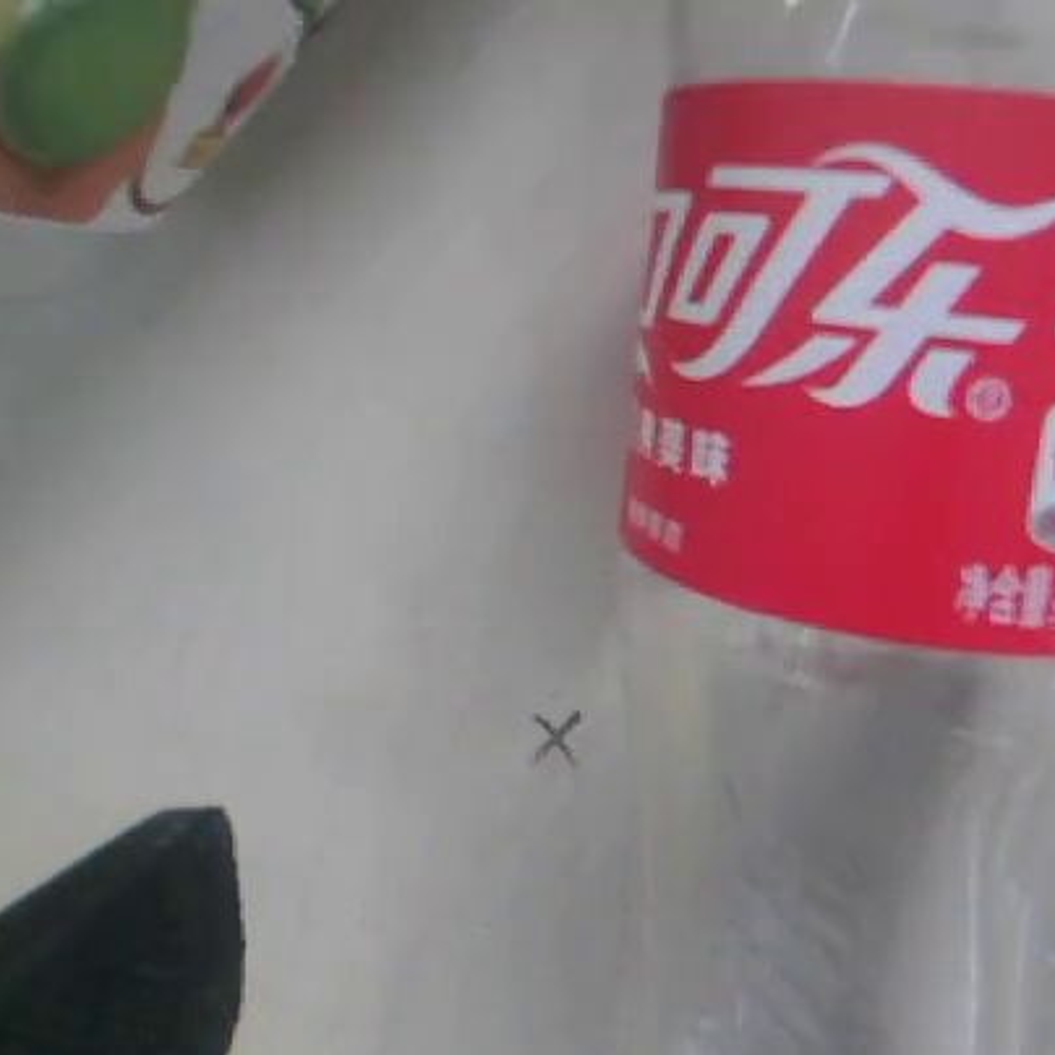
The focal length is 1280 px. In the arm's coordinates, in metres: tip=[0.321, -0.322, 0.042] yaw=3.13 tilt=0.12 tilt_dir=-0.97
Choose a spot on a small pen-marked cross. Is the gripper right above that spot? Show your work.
Small pen-marked cross: pixel (557, 740)
Going straight down, the gripper lands at: (735, 695)
Error right in the image ~ -0.025 m
Error up in the image ~ -0.007 m
Image right, in the arm's axes = (cos(yaw), sin(yaw)) = (cos(3.13), sin(3.13)) = (-1.000, 0.012)
Image up, in the arm's axes = (-sin(yaw), cos(yaw)) = (-0.012, -1.000)
Move = error right * image right + error up * image up = -0.025 * (-1.000, 0.012) + (-0.007) * (-0.012, -1.000) = (0.025, 0.007) m
New position = tip + move = (0.321, -0.322) + (0.025, 0.007) = (0.346, -0.315) m
Length of the move = sqrt(0.025**2 + 0.007**2) = 0.026 m
Lined up (within 0.02 m)? 0.026 >= 0.02, so no
